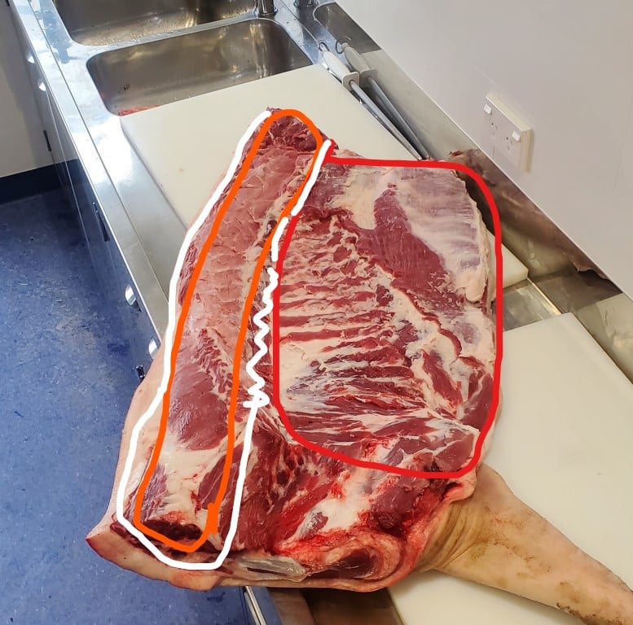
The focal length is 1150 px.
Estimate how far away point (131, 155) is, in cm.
185.2
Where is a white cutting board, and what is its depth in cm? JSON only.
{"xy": [228, 114], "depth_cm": 188.2}
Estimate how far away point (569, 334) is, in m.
1.511
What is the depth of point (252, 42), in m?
2.213
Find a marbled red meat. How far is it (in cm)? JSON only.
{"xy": [332, 378], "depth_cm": 139.1}
